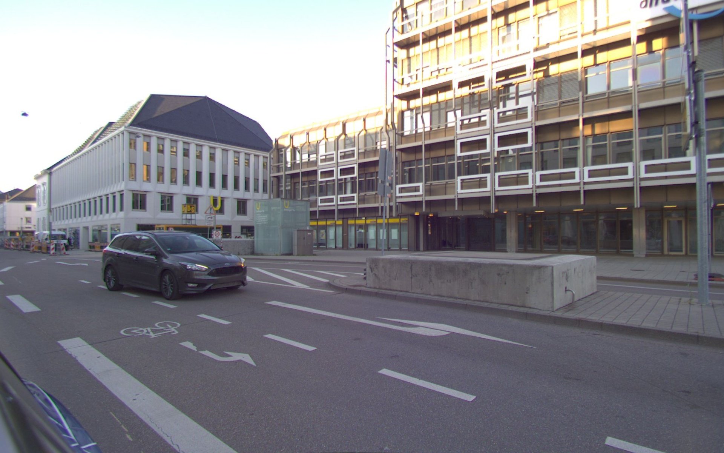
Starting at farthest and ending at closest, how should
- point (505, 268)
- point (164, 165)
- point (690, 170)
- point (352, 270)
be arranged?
point (164, 165) > point (690, 170) > point (352, 270) > point (505, 268)

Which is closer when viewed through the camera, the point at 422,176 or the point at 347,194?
the point at 422,176

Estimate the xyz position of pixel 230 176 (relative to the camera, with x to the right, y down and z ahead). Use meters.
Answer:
(-16.60, -6.30, 49.63)

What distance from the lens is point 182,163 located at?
4527 cm

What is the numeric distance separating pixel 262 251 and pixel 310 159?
13153mm

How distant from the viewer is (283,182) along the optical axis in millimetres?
40478

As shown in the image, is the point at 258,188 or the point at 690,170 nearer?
the point at 690,170

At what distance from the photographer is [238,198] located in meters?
50.4

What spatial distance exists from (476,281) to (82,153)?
65.0m

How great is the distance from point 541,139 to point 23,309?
25.3 m

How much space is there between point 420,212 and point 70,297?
76.4 ft

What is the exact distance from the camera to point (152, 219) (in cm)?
4236

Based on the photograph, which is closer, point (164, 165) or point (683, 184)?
point (683, 184)

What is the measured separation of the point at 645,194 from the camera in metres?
20.4

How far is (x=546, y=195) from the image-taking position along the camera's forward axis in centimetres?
2335

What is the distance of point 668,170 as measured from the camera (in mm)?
19801

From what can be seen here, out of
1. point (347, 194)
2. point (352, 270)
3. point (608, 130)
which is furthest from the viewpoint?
point (347, 194)

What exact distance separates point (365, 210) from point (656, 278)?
24684 millimetres

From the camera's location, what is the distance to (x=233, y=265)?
880 cm

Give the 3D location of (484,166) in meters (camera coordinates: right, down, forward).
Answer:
(10.56, -4.73, 31.03)

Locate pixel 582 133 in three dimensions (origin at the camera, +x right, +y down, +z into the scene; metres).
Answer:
(13.03, -5.13, 21.68)

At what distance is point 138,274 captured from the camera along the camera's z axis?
8.64 metres

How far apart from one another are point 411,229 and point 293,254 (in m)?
10.4
